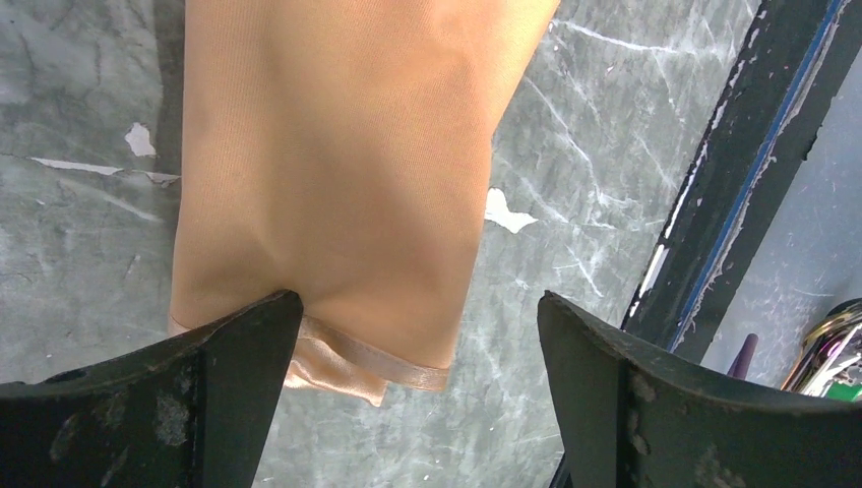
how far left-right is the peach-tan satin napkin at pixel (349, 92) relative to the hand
1.7 centimeters to the left
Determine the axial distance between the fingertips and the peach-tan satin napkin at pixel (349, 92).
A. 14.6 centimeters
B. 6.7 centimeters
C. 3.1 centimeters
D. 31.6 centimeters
C. 3.1 centimeters
